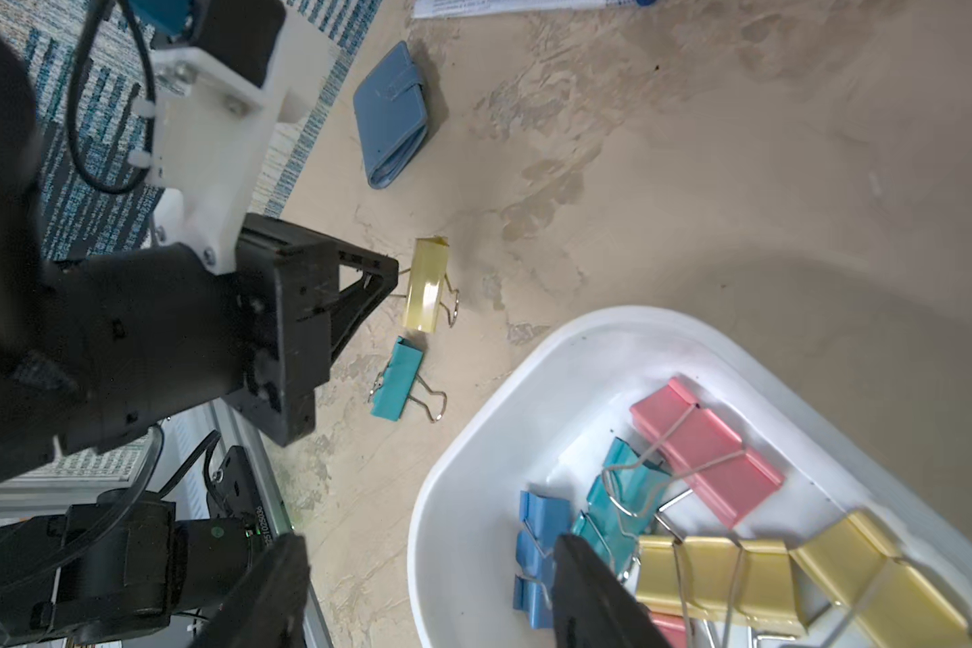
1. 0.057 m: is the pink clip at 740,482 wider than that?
no
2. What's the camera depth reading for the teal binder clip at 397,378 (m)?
about 0.314 m
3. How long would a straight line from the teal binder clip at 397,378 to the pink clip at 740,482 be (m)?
about 0.200 m
